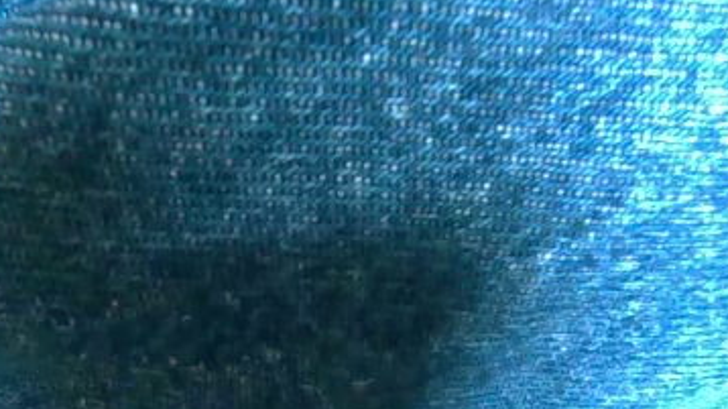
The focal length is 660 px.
The surface at (726, 106) sits 8 centimetres from the camera.
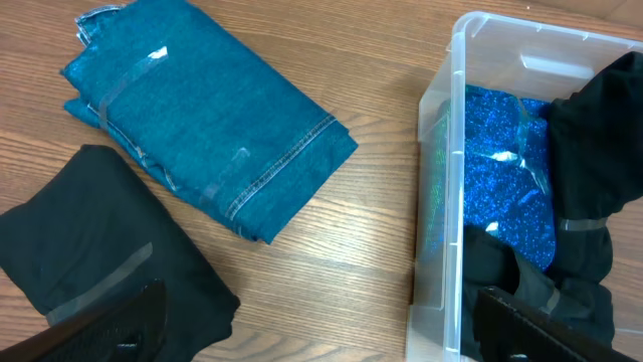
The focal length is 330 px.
The surface at (339, 146) sits 38 centimetres from the camera.
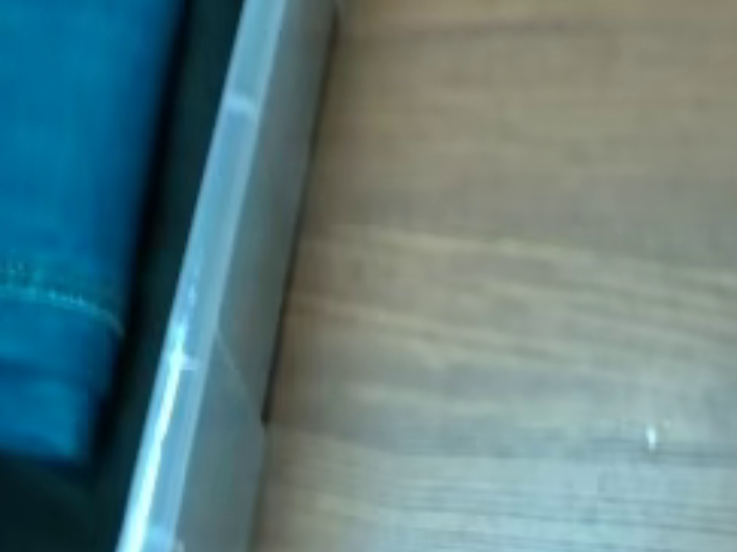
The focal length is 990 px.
The surface at (253, 532) sits 37 centimetres from the camera.
